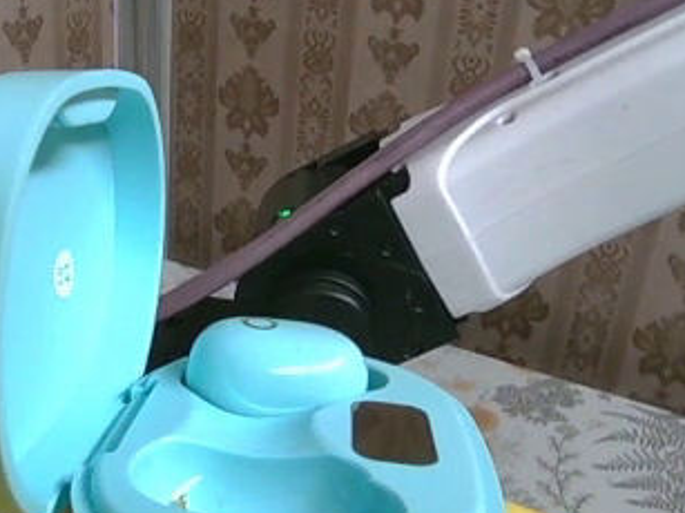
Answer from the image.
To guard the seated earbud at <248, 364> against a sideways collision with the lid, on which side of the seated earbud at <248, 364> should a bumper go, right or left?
left
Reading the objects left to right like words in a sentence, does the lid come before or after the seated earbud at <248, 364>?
before
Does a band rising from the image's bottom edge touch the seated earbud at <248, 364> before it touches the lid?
yes
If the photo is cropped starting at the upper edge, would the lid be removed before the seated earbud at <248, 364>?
yes
